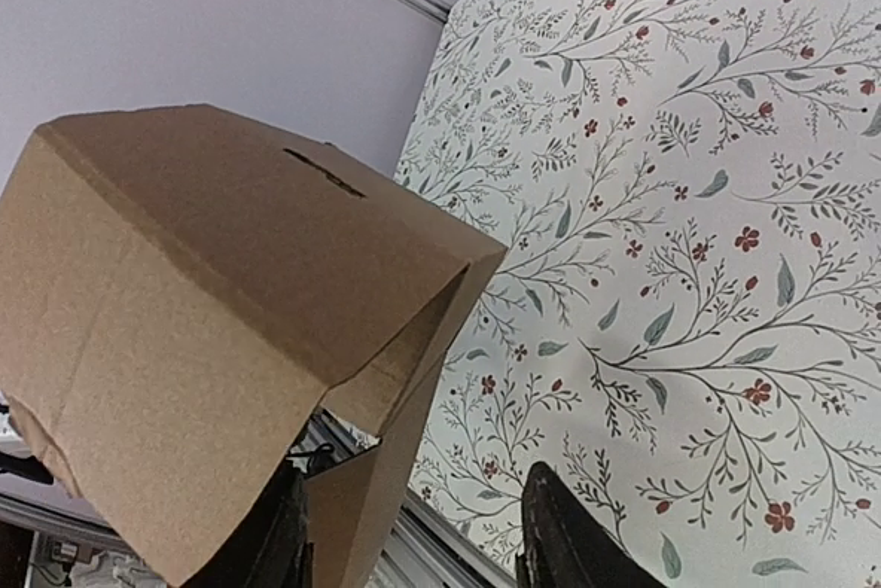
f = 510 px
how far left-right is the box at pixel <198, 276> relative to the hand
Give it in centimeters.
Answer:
left: 3.8
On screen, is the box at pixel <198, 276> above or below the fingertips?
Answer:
above
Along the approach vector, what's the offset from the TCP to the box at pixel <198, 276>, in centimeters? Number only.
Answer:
1.0
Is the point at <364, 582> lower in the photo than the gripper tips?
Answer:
yes
